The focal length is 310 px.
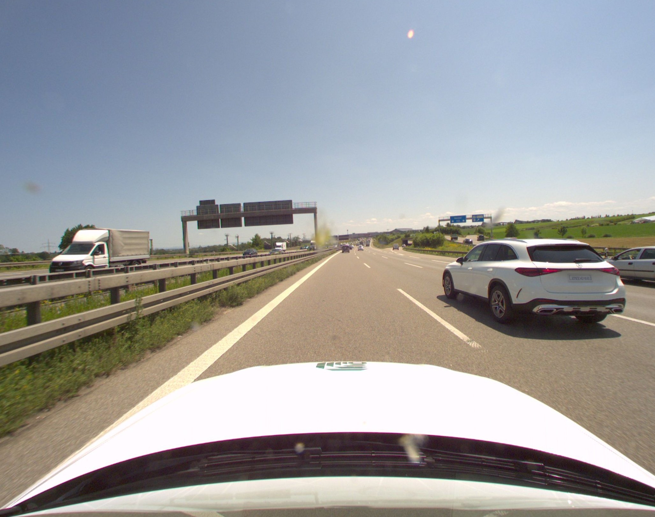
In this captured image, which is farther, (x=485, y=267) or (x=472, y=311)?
(x=472, y=311)

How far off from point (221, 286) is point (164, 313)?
245cm

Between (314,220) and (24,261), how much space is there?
36.3 metres

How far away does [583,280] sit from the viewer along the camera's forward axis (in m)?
4.09

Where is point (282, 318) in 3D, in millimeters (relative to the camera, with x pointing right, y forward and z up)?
(-962, 6793, -1277)

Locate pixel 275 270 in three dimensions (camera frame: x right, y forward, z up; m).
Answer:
(-2.21, 13.40, -0.48)

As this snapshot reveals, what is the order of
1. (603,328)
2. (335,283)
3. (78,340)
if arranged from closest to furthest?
1. (603,328)
2. (78,340)
3. (335,283)

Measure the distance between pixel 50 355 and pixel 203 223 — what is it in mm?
57709

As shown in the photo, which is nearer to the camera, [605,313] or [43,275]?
[605,313]

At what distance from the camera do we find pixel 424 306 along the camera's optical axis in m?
7.86

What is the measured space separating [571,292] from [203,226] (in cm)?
5975

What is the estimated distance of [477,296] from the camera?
6978 mm

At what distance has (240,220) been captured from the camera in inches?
2228

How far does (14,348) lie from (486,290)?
7.32 m

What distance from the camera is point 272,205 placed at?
55.9 m

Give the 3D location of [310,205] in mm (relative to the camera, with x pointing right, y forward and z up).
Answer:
(-3009, 54907, 9435)

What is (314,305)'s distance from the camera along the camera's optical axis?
26.9 ft

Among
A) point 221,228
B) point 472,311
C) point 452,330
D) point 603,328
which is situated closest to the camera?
point 603,328

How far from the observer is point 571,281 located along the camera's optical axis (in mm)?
4199

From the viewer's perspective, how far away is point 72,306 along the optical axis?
23.0 ft

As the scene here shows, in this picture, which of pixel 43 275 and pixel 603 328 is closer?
pixel 603 328

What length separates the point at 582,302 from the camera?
4053mm

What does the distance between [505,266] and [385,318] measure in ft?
8.50
